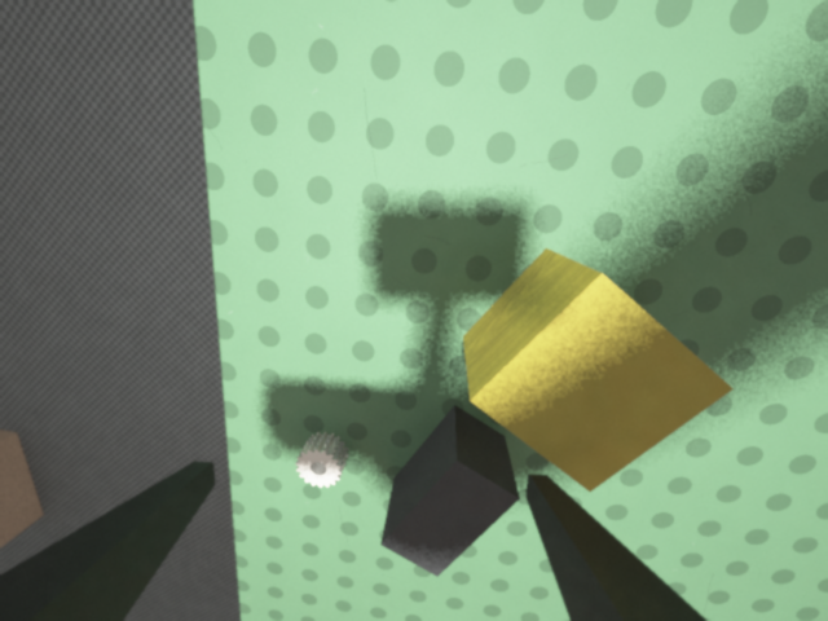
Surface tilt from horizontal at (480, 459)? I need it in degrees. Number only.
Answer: 90
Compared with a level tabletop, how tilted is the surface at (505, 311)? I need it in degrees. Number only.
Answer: 90
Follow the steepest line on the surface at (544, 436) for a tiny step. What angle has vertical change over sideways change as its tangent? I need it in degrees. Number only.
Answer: 0
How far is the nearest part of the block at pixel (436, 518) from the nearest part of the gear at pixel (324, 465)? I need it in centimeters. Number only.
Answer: 2.8
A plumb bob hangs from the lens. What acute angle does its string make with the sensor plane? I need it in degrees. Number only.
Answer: 71
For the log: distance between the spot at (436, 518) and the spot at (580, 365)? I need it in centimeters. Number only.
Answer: 9.4
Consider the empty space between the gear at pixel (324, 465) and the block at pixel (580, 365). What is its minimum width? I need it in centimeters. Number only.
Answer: 9.0
